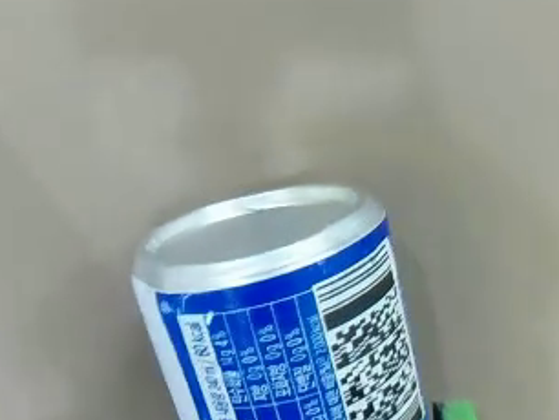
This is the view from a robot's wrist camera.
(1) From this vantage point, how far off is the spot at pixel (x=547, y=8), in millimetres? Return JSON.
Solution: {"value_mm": 151}
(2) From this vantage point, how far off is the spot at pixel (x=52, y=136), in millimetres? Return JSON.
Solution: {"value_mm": 153}
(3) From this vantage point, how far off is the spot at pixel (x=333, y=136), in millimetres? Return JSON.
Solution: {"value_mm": 156}
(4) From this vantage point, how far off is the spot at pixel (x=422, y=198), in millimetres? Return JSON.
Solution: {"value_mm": 160}
